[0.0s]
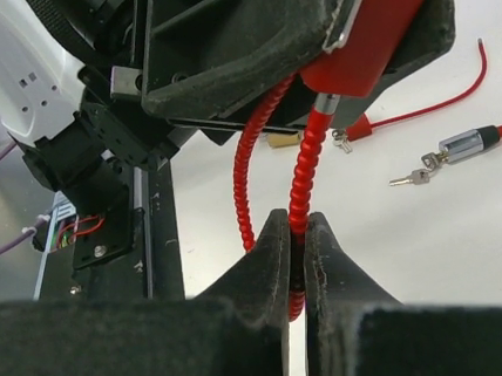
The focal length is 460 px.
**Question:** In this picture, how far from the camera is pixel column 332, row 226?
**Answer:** The distance between the camera and pixel column 332, row 226 comes out to 46.4 cm.

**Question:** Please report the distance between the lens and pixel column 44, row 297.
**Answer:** From the viewpoint of this photo, pixel column 44, row 297 is 53.2 cm away.

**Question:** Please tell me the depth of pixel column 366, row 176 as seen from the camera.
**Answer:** Seen from the camera, pixel column 366, row 176 lies at a depth of 49.7 cm.

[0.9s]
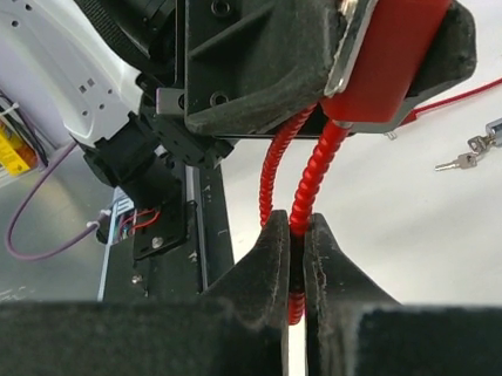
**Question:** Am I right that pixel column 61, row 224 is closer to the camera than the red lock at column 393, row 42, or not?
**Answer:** No

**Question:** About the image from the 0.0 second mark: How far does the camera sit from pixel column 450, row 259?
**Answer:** The depth of pixel column 450, row 259 is 39.1 cm.

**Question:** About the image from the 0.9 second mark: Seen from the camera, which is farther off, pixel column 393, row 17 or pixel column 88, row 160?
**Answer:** When pixel column 393, row 17 and pixel column 88, row 160 are compared by camera distance, the farther is pixel column 88, row 160.

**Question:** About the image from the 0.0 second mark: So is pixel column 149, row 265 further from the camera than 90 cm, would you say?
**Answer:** No

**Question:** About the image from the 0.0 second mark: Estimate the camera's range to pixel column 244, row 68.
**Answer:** Looking through the camera, pixel column 244, row 68 is about 9.6 cm away.

